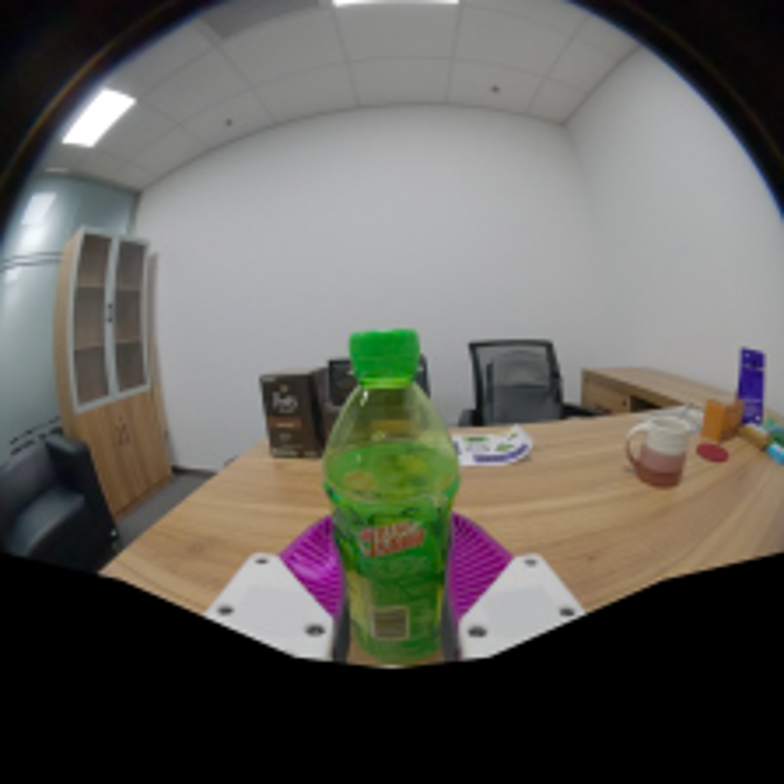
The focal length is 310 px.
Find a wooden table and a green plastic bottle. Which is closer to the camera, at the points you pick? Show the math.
Wooden table: at (596, 519), depth ~ 25.5 cm
Green plastic bottle: at (390, 491), depth ~ 9.2 cm
Comparison: 9.2 < 25.5
Closer: green plastic bottle
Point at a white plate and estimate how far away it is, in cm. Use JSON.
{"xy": [495, 446], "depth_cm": 49.5}
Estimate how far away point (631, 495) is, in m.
0.28
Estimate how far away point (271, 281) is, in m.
1.65
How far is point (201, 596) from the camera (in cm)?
17.8
